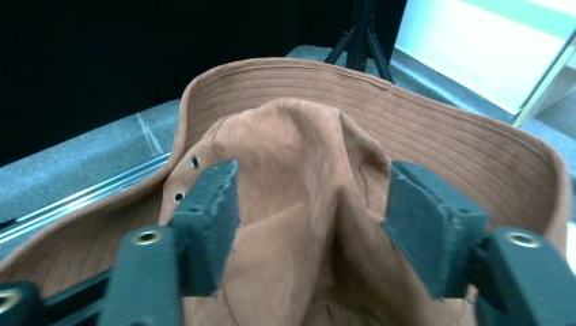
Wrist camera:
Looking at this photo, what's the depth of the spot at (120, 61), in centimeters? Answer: 127 centimeters
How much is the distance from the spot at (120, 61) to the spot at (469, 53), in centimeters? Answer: 152 centimeters
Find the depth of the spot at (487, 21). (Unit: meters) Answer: 1.17 meters
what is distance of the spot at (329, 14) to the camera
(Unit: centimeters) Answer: 155 centimeters
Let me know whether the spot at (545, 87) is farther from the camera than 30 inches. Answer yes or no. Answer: Yes
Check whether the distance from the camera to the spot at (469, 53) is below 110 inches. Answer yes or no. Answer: Yes
